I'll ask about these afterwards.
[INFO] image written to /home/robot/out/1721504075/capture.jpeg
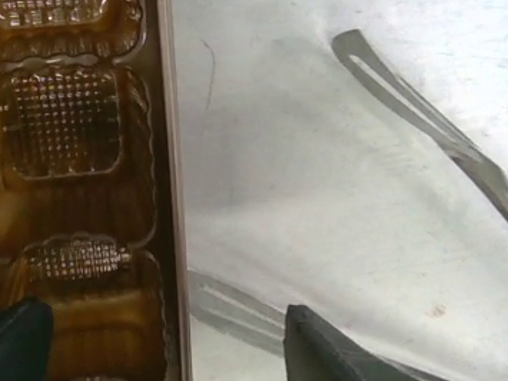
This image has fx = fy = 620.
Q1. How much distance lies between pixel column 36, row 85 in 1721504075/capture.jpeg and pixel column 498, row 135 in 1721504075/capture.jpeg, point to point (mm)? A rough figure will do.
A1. 152

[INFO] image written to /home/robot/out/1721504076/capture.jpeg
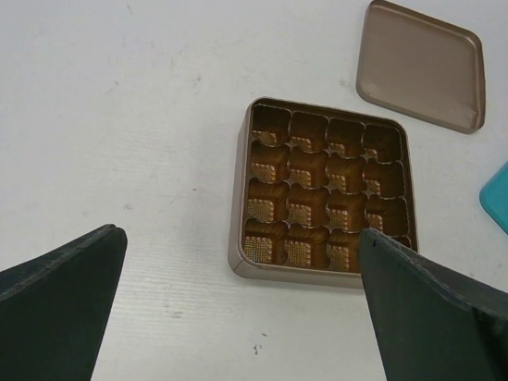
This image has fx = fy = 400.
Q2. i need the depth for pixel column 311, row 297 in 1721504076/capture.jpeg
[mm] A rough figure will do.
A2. 417

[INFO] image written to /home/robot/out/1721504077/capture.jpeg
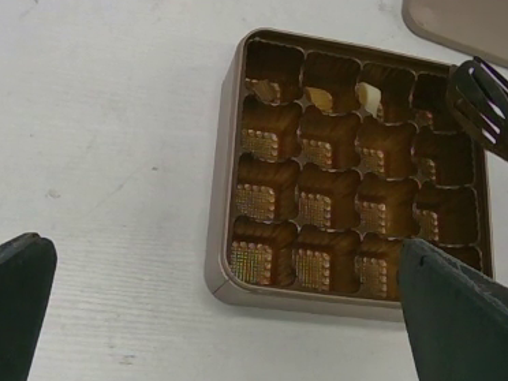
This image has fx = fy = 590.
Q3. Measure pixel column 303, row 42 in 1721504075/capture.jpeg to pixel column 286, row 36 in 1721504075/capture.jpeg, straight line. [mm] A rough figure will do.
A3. 6

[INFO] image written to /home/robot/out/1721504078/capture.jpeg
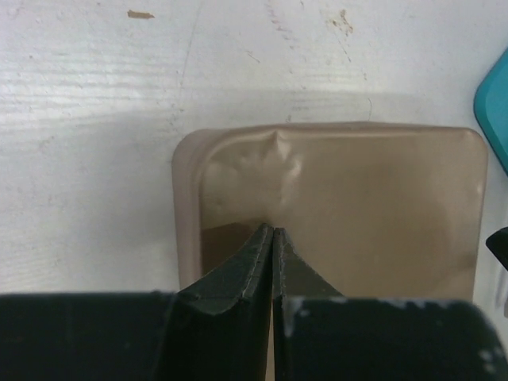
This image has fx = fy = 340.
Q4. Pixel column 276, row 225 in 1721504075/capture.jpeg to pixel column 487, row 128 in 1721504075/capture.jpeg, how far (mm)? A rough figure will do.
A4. 78

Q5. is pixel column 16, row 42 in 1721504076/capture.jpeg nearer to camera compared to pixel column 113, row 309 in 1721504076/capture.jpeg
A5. no

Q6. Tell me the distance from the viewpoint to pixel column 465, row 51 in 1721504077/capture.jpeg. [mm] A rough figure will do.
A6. 515

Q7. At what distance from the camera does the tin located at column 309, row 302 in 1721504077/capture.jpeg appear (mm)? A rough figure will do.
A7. 374

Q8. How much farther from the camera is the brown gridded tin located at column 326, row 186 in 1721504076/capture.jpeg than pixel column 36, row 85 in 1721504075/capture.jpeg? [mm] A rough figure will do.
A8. 277

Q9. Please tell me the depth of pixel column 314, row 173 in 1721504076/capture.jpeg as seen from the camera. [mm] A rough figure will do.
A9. 458

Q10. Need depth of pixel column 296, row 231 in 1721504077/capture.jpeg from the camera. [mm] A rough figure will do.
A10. 411

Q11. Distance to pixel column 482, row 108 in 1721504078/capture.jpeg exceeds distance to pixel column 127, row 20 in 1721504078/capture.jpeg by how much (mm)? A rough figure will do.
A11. 89

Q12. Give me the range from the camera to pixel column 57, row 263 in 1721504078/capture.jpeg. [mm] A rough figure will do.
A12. 191

